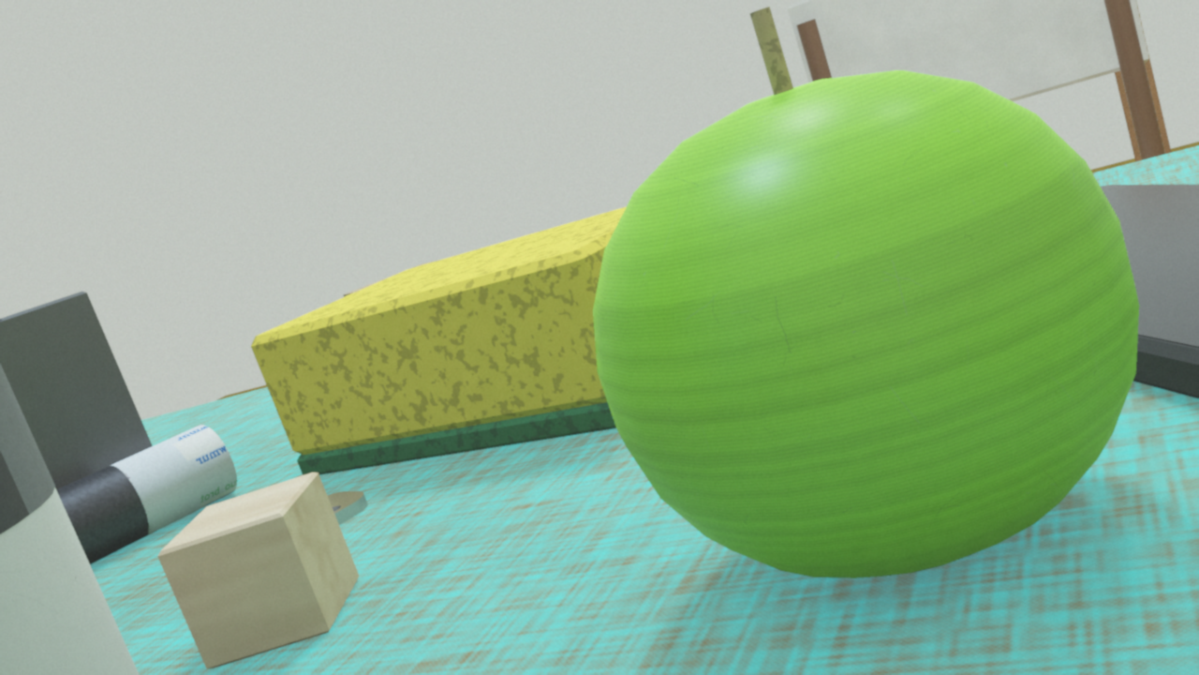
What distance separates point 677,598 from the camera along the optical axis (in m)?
0.150

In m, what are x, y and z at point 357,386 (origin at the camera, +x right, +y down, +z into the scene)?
(-0.061, 0.012, 0.275)

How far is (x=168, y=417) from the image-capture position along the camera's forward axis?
1.681 feet

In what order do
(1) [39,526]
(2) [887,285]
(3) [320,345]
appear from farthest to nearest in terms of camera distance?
1. (3) [320,345]
2. (1) [39,526]
3. (2) [887,285]

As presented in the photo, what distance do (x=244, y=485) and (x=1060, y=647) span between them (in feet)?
0.825

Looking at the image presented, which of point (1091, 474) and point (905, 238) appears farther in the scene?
point (1091, 474)

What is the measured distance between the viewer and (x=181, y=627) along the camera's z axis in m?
0.209

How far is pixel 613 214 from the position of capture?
0.956ft

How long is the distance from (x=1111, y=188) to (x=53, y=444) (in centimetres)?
28.1

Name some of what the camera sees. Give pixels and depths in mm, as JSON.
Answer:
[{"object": "sponge", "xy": [447, 355], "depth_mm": 258}]

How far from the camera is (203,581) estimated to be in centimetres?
17.9

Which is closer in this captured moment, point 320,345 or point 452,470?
point 452,470

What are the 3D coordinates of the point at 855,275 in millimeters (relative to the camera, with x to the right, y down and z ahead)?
(25, -6, 108)

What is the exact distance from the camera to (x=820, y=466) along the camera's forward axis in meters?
0.112

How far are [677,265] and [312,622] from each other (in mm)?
99

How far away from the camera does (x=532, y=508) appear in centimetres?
20.8

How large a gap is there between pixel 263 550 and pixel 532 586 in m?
0.045

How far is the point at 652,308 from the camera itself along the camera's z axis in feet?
0.394
